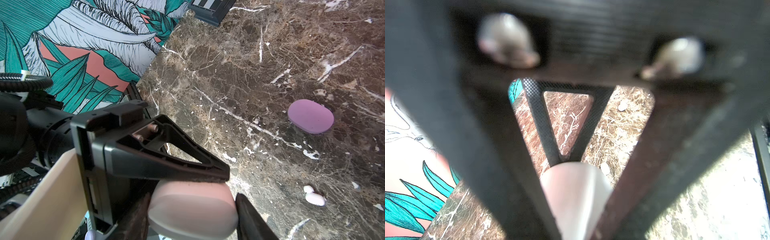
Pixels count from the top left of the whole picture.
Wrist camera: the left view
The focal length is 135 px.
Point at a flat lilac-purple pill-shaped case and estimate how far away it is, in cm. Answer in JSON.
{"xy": [310, 118], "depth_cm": 21.1}
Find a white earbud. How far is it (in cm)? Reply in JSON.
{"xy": [314, 197], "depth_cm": 19.9}
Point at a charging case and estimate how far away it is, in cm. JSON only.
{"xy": [192, 207], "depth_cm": 8.4}
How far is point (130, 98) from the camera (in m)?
0.582
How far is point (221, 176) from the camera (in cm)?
9.0
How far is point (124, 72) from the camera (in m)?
0.572
